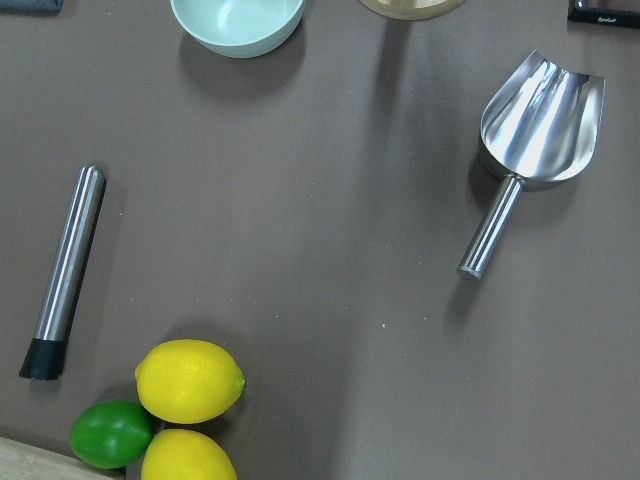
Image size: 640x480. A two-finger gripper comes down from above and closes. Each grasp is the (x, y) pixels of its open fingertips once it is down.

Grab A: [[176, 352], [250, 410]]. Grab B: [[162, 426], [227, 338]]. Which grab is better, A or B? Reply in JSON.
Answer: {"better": "B", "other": "finger_hits_object"}

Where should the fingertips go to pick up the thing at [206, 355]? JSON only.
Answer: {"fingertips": [[188, 433], [196, 328]]}

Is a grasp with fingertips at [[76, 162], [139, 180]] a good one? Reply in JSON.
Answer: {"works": false, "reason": "off_balance"}

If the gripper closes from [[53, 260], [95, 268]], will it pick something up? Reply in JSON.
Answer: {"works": true}

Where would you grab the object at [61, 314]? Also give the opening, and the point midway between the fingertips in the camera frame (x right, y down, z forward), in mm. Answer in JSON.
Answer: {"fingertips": [[40, 261], [105, 279]], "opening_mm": 72, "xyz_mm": [-242, 31, 449]}

